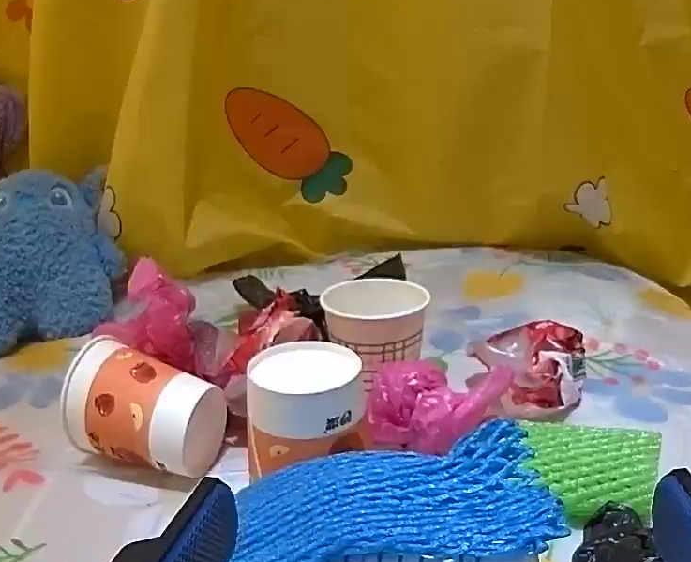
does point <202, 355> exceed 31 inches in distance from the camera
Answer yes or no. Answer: no
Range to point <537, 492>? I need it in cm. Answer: Point <537, 492> sits about 18.0 centimeters away.
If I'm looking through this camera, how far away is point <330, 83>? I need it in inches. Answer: The depth is 24.2 inches.
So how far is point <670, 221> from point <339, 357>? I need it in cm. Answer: Close to 55.9 centimeters.
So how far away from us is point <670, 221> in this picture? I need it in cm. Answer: I'd say 63.2 centimeters.
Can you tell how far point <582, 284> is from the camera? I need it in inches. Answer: It's 21.4 inches away.
